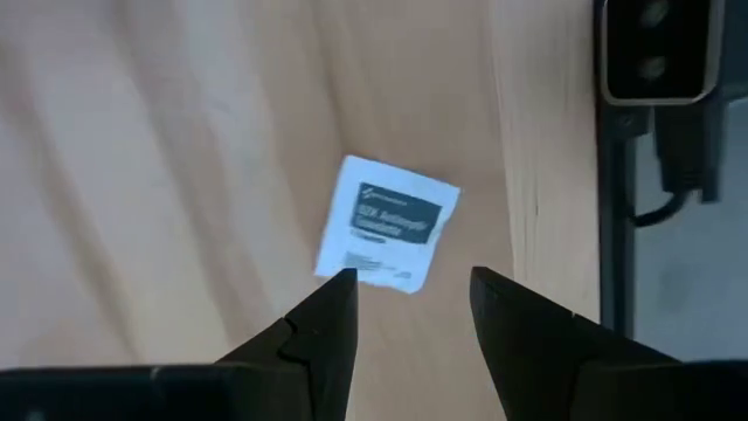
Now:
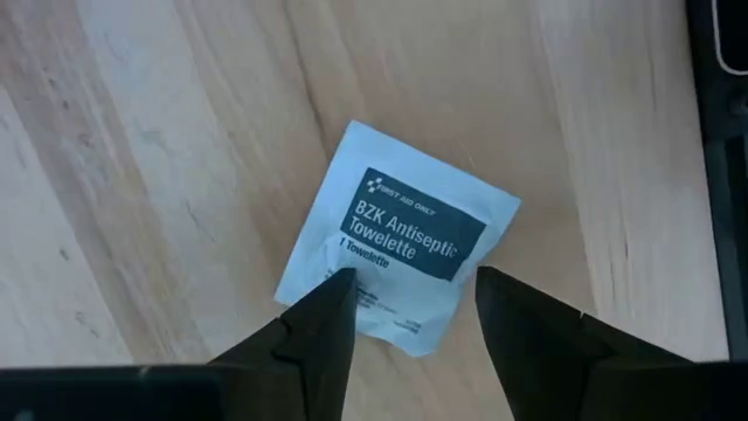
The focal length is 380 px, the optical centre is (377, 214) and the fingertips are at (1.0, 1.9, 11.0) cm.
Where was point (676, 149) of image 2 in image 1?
[578, 142]
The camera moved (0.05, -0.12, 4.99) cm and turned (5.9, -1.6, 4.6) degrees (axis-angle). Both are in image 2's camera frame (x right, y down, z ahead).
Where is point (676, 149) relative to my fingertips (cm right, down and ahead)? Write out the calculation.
Match in image 1: (578, 142)
Lens distortion: small
Corrected for the turn = (578, 142) rotated by (-5.9, 1.6, -4.6) degrees = (583, 165)
Parallax in x = 583 - 676 = -93 px
Pixels from centre = 583 - 377 = 206 px
Depth = (focal length * move right - pixels from centre * move ahead) / parallax = (380 * 0.05 - 206 * 4.99) / (-93) = (19 - 1027.94) / (-93) = -1008.94 / (-93) = 10.8 cm
Right of the camera = (x - centre x) * depth / focal length = (676 - 377) * 10.8 / 380 = 8.5 cm
Down from the camera = (y - centre y) * depth / focal length = (149 - 214) * 10.8 / 380 = -1.8 cm
Offset = (right, down, depth) - fingertips = (8.5, -1.8, 10.8) - (1.0, 1.9, 11.0) = (7.5, -3.7, -0.2) cm
Between the fingers? no
